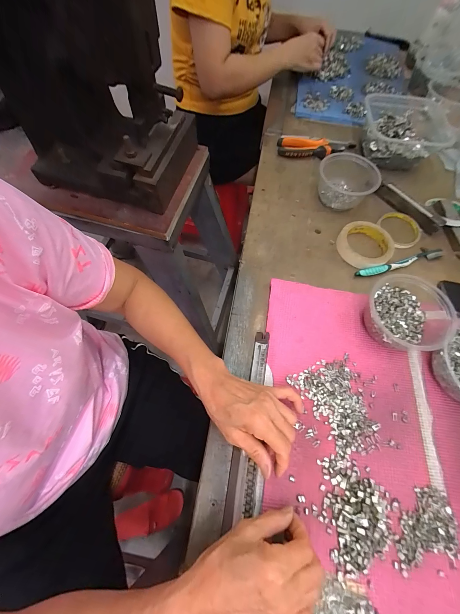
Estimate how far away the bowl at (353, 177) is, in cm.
51.5
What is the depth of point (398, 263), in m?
0.46
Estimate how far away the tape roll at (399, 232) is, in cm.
50.9
